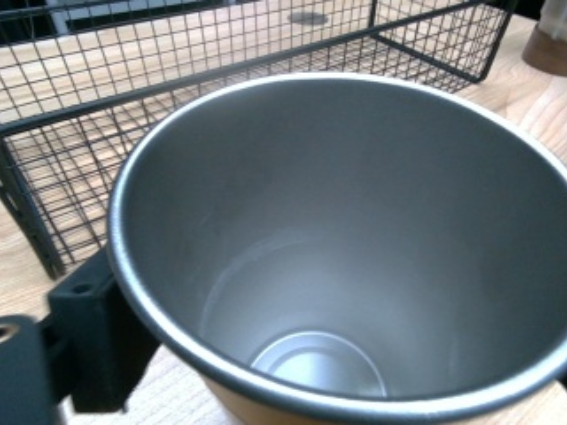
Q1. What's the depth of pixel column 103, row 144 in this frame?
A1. Approx. 27 cm.

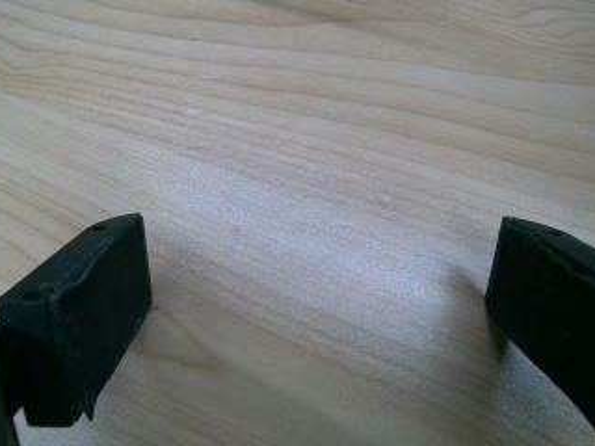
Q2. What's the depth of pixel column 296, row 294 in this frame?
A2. Approx. 10 cm.

